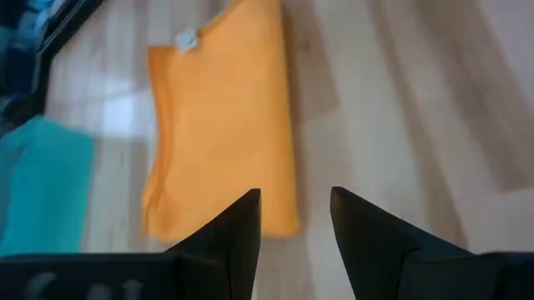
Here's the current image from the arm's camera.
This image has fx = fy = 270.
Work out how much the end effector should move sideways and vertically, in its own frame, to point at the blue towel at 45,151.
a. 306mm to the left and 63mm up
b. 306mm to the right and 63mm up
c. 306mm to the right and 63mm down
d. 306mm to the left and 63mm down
d
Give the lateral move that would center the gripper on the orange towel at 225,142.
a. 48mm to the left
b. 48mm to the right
a
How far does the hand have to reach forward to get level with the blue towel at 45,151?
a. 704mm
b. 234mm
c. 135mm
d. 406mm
b
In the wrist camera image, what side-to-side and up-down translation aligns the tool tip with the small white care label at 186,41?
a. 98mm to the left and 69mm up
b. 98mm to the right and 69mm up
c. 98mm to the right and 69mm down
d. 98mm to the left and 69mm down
a
